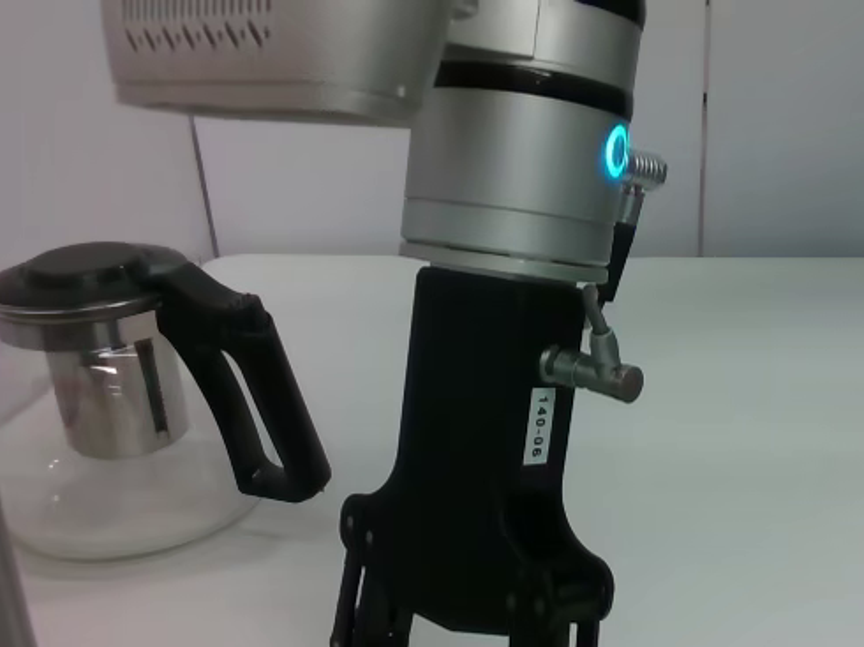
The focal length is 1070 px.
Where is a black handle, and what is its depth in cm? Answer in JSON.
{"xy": [207, 321], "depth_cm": 42.8}
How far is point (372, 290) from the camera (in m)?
0.772
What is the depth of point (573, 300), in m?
0.257
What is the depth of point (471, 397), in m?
0.258
